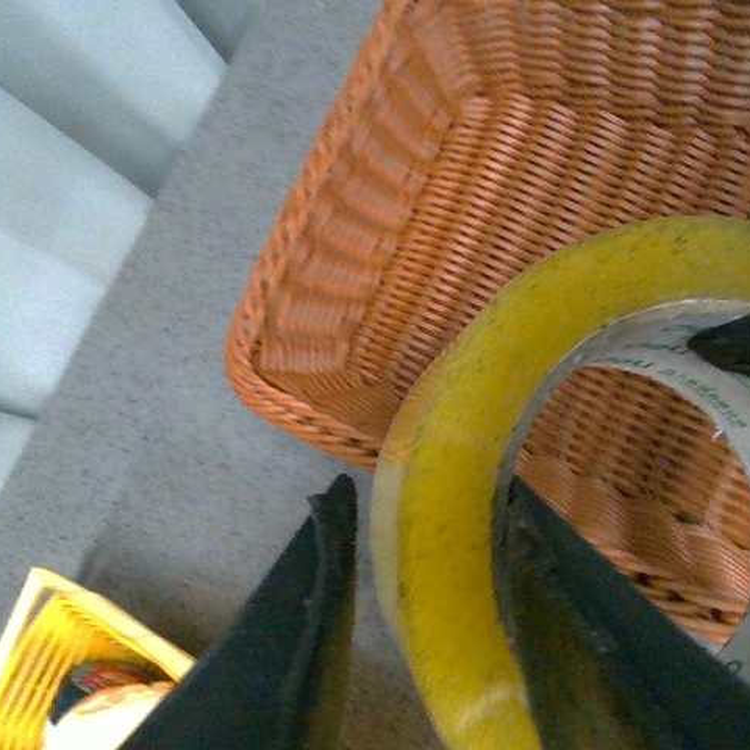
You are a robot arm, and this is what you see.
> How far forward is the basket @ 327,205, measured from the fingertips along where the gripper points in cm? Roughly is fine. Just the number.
22
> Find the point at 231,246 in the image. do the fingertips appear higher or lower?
Lower.
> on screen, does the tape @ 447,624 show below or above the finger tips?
Below.
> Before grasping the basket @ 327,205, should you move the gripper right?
No.
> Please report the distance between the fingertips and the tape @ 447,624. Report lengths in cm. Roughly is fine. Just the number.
2
